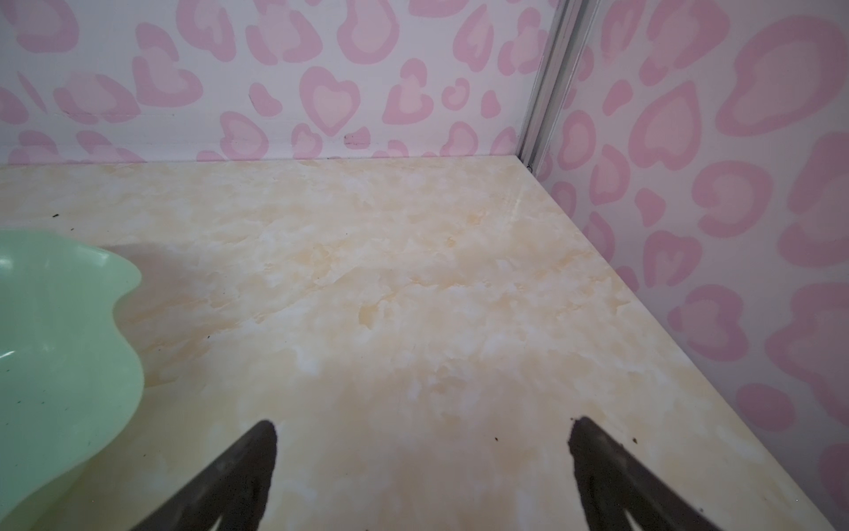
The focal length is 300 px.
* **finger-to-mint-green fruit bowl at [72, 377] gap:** 20.9 centimeters
